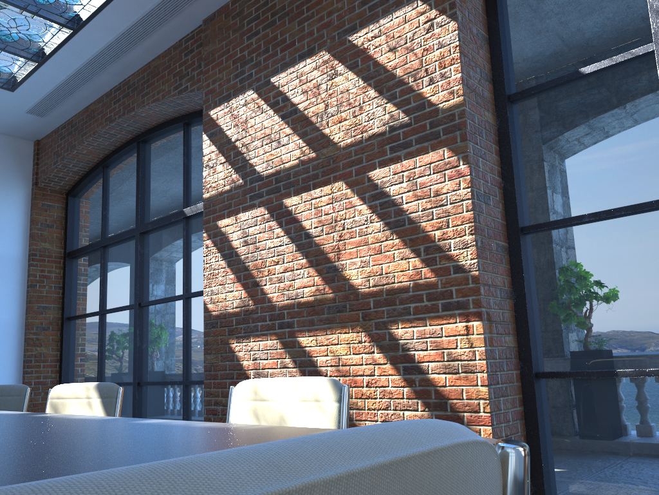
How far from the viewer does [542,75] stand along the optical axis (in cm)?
337

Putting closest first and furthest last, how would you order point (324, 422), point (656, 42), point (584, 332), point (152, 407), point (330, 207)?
1. point (324, 422)
2. point (656, 42)
3. point (584, 332)
4. point (330, 207)
5. point (152, 407)

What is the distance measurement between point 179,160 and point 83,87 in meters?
1.35

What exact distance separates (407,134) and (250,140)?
1.49 metres

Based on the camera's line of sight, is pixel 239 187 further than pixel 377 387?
Yes

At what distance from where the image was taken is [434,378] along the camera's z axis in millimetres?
3114

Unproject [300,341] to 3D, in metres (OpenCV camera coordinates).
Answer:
(-0.19, 0.48, 3.83)

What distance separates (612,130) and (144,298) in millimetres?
4789

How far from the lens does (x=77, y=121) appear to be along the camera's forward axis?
666cm

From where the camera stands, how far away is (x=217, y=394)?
437 cm

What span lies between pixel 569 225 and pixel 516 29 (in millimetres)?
1287

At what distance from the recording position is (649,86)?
2971mm

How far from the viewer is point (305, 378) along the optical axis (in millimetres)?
1830

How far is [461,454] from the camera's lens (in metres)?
0.29

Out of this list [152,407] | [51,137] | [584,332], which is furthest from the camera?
[51,137]

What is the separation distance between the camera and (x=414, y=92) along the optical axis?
3396mm

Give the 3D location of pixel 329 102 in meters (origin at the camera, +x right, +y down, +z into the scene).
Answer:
(0.00, -1.14, 3.87)

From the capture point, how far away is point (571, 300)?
3.13 meters

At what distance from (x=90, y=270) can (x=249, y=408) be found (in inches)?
228

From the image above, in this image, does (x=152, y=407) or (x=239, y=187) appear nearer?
(x=239, y=187)

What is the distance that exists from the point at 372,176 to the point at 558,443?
6.12 ft

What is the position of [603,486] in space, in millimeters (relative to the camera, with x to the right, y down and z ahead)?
(1409, 1110, 2934)
